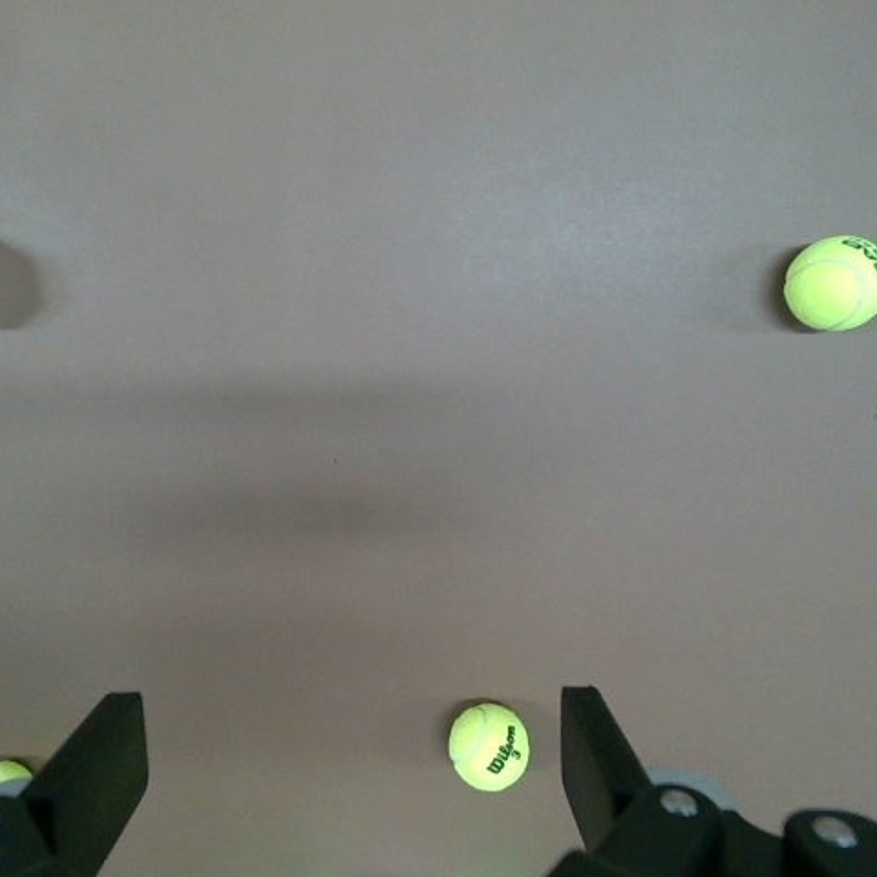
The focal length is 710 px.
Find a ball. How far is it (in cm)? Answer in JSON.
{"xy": [841, 278], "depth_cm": 48.3}
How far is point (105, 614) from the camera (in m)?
0.649
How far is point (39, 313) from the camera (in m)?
0.597
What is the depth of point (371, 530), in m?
0.610
